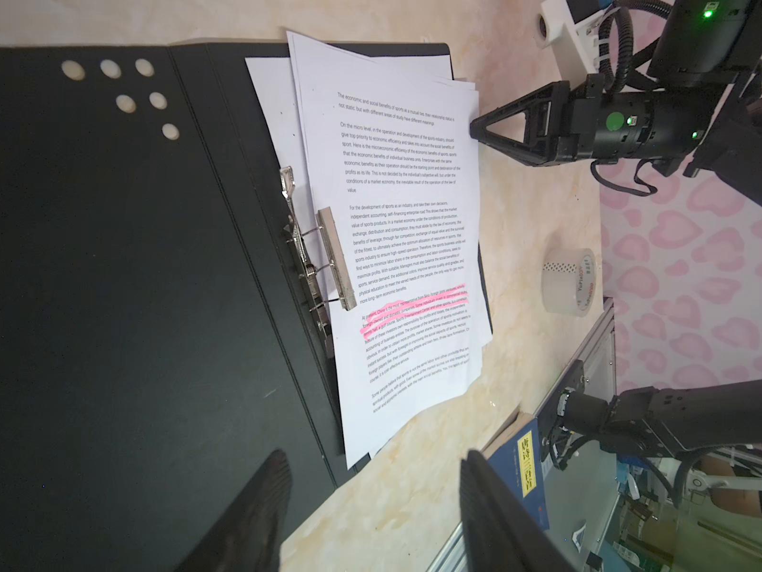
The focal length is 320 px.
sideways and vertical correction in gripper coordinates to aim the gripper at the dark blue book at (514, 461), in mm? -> right 197 mm; down 314 mm
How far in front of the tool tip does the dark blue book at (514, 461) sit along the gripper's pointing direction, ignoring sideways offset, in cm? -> 23.0 cm
